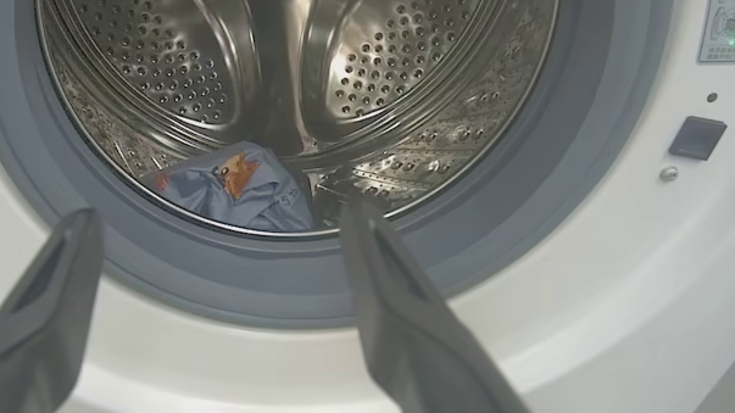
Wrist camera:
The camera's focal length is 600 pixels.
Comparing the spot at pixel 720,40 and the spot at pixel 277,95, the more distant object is the spot at pixel 277,95.
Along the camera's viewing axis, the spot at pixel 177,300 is 13.3 in out.
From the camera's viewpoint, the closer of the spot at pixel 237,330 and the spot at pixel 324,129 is the spot at pixel 237,330.
